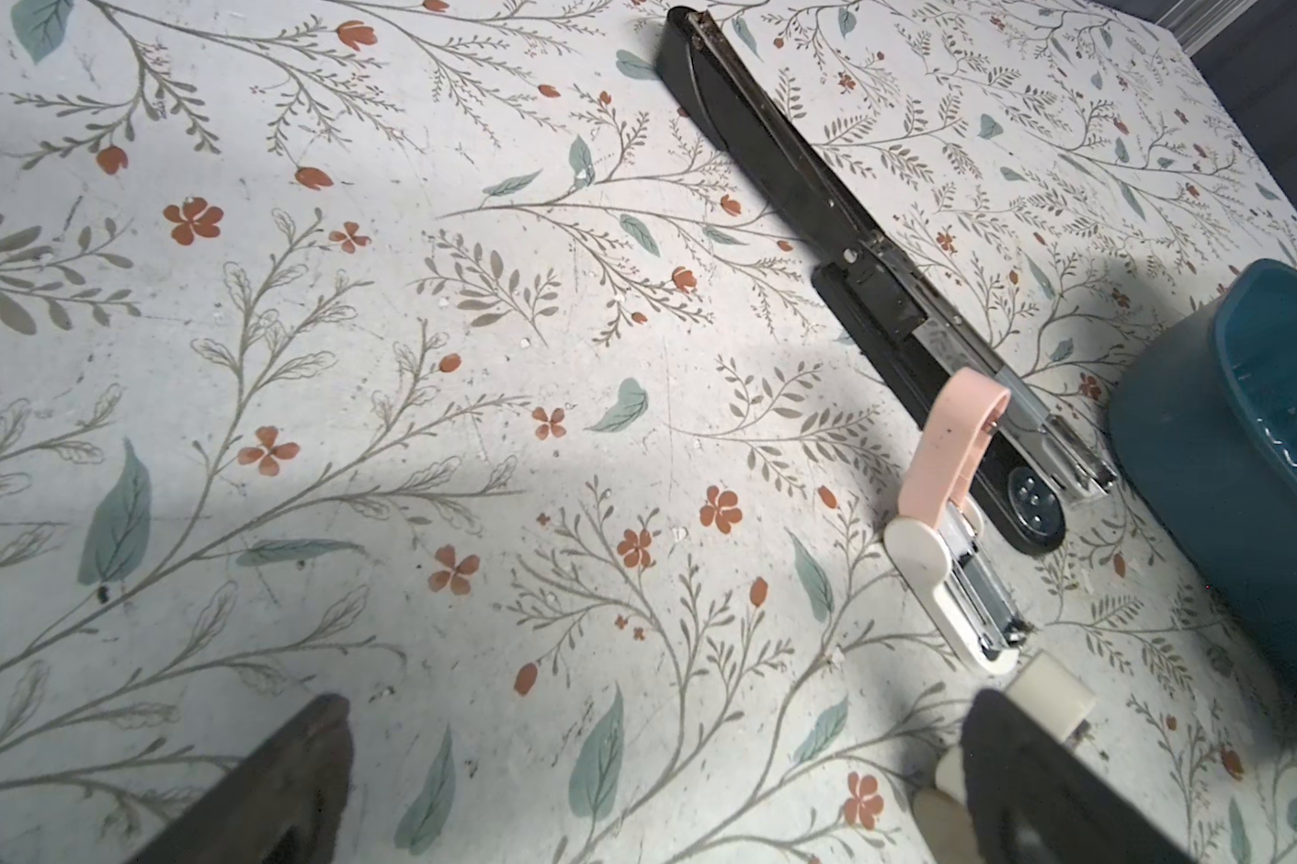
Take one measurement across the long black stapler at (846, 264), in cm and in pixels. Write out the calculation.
Physical size ≈ 27.6 cm
Edges: (658, 53), (1063, 508)
Size in pixels = √((1063 − 658)² + (508 − 53)²) = 609 px
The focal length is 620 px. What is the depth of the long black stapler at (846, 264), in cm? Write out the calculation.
Depth = focal length × physical size ÷ size in pixels = 620 × 27.6 ÷ 609 = 28.1 cm
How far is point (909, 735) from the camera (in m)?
0.215
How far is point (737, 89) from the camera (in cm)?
29.1
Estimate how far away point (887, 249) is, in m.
0.279
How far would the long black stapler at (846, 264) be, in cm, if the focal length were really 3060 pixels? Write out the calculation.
Depth = focal length × physical size ÷ size in pixels = 3060 × 27.6 ÷ 609 = 138.7 cm
